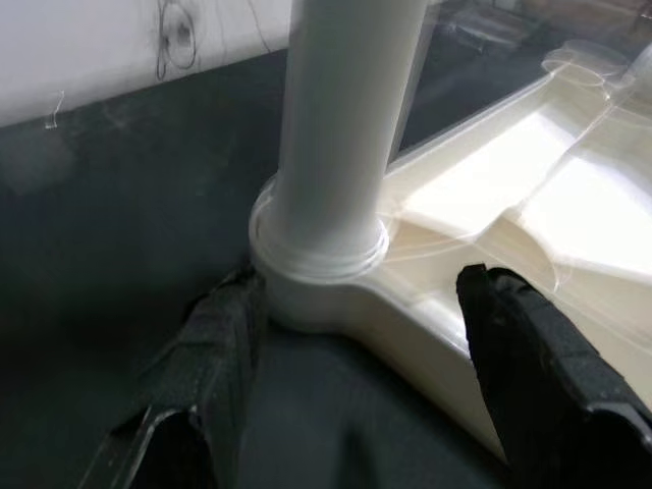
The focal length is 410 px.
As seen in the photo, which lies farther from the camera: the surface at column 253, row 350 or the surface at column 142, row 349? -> surface at column 142, row 349
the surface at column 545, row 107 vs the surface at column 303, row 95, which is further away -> surface at column 545, row 107
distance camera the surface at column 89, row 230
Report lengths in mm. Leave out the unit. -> 199
